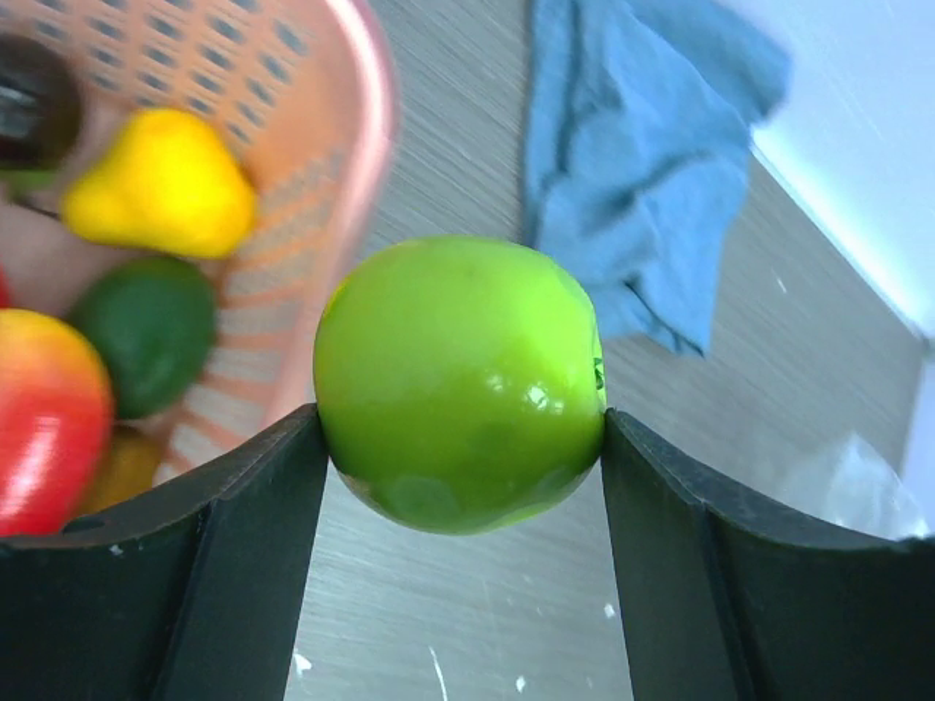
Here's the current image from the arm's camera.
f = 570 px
**Question:** Give your best guess for how wide the green toy apple is.
A) 6 in B) 3 in
**Answer:** B) 3 in

**Question:** Identify the one closer to the camera: the green toy apple or the dark green fruit.
A) the green toy apple B) the dark green fruit
**Answer:** A) the green toy apple

**Question:** how far away is the dark green fruit at pixel x=146, y=330 from the yellow pear at pixel x=159, y=183
A) 4 in B) 3 in
**Answer:** B) 3 in

